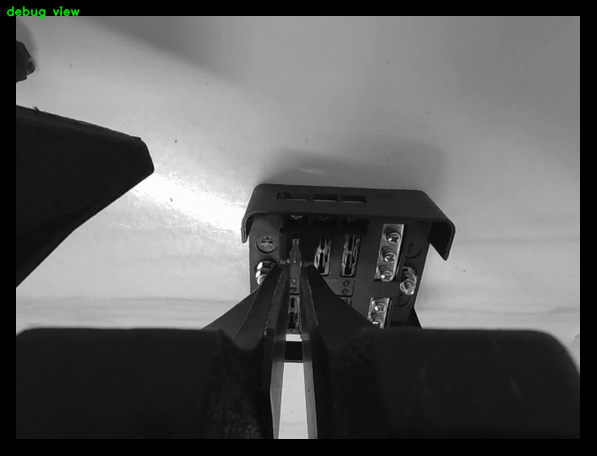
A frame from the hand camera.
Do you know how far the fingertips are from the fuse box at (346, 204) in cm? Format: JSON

{"answer_cm": 3.8}

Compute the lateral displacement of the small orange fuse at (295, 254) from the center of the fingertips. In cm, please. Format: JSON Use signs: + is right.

{"right_cm": 0.4}

